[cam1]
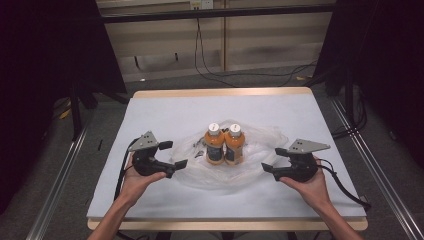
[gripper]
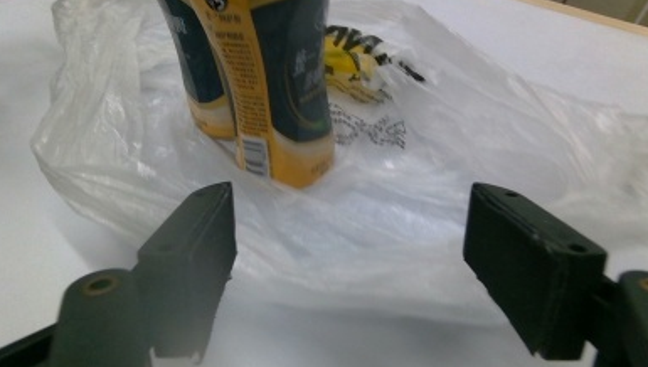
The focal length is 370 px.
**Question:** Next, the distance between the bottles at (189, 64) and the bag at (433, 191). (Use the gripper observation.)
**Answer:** approx. 157 mm

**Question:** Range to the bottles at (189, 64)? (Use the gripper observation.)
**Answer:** approx. 206 mm

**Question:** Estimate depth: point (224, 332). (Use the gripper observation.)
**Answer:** approx. 168 mm

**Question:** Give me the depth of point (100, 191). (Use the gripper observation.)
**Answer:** approx. 218 mm

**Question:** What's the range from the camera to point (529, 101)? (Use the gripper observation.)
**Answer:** approx. 267 mm

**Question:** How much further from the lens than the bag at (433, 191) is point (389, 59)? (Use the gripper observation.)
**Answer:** approx. 49 mm

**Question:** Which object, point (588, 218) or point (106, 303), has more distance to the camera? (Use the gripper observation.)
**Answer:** point (588, 218)

